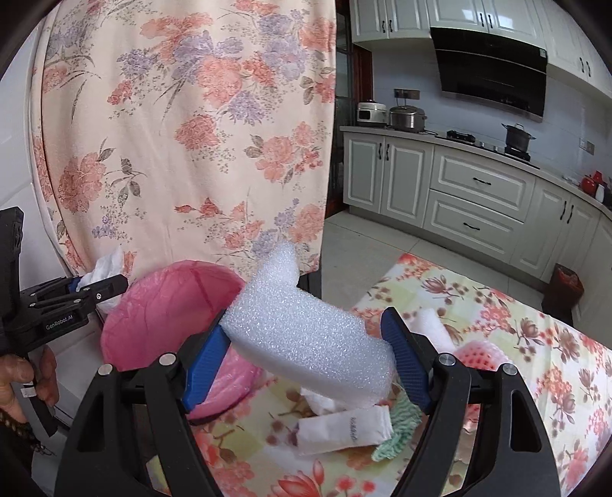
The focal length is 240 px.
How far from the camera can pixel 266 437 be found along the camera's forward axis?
0.20m

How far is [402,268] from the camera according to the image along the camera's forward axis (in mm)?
442

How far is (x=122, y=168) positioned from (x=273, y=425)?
0.45m

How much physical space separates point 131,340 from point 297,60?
67.1 centimetres

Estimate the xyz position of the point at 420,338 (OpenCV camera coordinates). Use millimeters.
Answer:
(46, 35, 83)

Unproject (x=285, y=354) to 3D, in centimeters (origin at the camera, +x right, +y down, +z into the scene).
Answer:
(-0.9, 4.2, 9.1)

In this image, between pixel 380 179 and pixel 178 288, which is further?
pixel 380 179

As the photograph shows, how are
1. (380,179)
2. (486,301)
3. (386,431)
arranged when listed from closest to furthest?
1. (386,431)
2. (486,301)
3. (380,179)

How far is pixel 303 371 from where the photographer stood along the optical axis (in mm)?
88

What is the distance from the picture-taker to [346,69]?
5.659 feet

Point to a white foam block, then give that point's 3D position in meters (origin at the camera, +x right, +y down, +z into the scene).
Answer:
[306,324], at (-0.001, 0.032, 0.101)

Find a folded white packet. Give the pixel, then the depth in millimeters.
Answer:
[345, 427], 178 millimeters

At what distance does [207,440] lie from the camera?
7.53 inches

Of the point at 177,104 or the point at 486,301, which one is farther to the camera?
the point at 486,301

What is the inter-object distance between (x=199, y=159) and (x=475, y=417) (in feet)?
1.81

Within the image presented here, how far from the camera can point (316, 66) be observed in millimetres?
467

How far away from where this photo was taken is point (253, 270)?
1.890 feet

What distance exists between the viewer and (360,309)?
362mm

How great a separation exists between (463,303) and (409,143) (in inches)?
56.14
